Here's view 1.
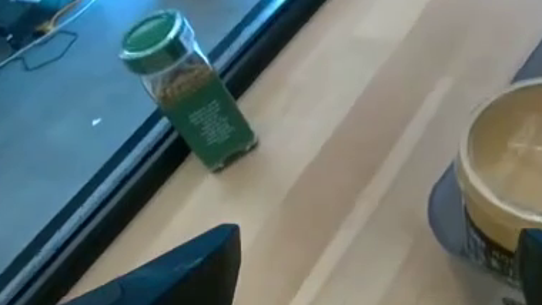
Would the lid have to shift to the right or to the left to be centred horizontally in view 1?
Right.

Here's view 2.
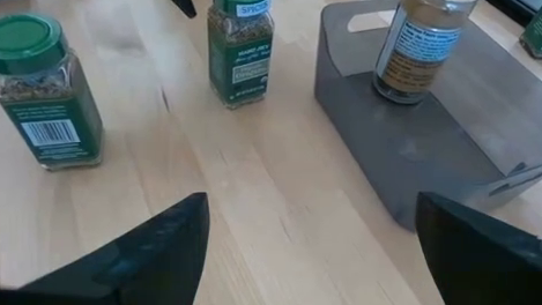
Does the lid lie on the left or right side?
Left.

